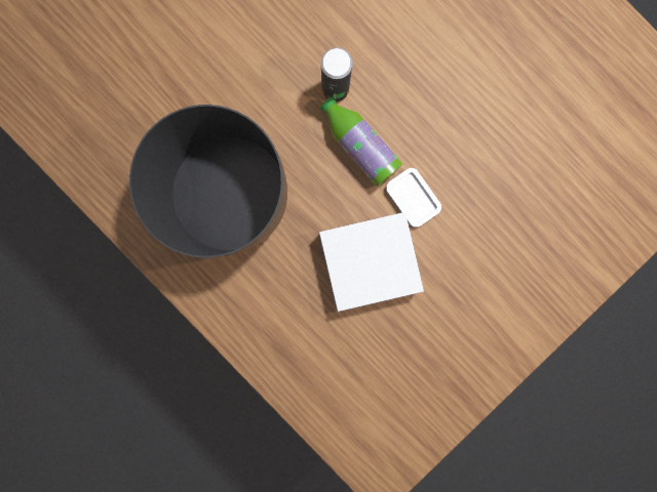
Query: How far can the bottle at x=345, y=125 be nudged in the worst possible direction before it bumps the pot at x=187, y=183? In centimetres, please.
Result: 11.0 cm.
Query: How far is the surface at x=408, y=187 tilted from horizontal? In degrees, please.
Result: 0°.
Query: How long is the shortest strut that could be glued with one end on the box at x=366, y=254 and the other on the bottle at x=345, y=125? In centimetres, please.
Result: 6.0 cm.
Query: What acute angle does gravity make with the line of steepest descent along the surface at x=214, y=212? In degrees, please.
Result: 90°.
